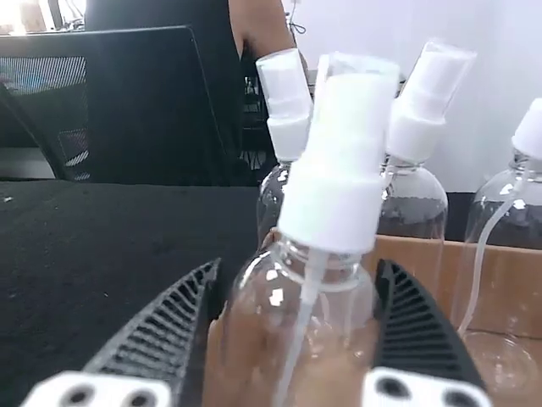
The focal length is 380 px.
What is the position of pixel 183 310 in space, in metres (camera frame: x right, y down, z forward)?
(-0.021, 0.029, 0.100)

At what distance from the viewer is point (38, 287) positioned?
24.9cm

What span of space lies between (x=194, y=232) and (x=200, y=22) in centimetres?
42.8

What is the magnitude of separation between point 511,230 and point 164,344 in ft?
0.455

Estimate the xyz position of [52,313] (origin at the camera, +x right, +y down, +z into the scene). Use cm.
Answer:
(-12.5, 6.7, 22.6)

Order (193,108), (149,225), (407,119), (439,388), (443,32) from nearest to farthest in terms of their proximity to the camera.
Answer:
(439,388), (407,119), (149,225), (193,108), (443,32)

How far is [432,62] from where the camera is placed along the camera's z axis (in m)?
0.134

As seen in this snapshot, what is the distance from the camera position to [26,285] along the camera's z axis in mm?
253

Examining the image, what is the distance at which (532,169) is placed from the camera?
0.142 m

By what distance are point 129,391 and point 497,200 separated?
0.485 ft

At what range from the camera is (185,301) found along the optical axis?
0.337ft

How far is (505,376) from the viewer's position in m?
0.169

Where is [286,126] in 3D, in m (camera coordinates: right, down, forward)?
(0.008, -0.028, 0.153)

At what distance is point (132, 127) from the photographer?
66.1 cm

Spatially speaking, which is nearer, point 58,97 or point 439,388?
point 439,388

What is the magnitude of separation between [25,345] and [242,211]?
180mm

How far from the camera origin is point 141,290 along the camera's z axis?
23.9 centimetres

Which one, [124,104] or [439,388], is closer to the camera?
[439,388]

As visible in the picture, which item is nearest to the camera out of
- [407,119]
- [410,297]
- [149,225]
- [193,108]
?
[410,297]

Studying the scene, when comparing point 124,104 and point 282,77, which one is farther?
point 124,104

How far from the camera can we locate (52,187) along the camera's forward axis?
42.4cm

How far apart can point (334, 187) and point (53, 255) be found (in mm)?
263

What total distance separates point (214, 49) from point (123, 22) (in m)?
0.169
